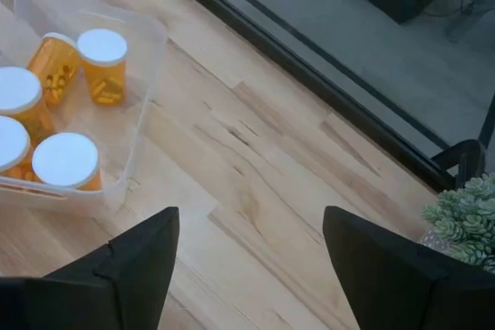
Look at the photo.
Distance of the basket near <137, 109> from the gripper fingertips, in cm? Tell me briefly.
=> The gap between the jaw tips and the basket near <137, 109> is about 26.8 cm.
